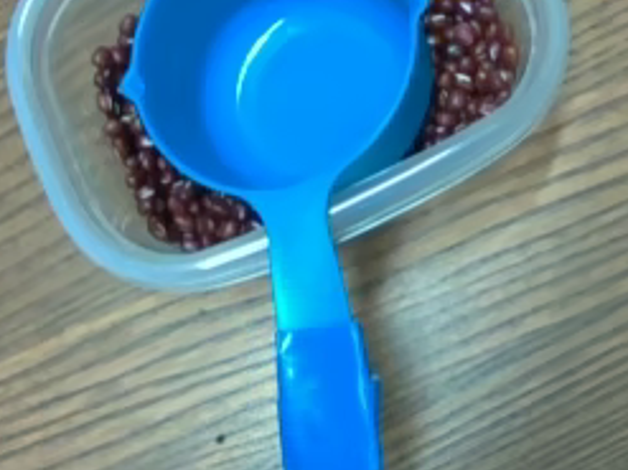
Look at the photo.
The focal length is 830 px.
What's the distance to point (423, 382) from the camera position? Round it. The depth at point (423, 382) is 11 inches.
What is the distance between the camera and point (209, 450)? Round it. Point (209, 450) appears at a camera distance of 12 inches.
dist point (423, 382) to point (209, 450)? Round it. The distance separating point (423, 382) and point (209, 450) is roughly 3 inches.
What is the distance between the camera and point (601, 209)? Round it. From where the picture was taken, point (601, 209) is about 11 inches away.
Checking: how far is point (542, 209) from my camera right now? Round it. Judging by eye, point (542, 209) is 12 inches from the camera.
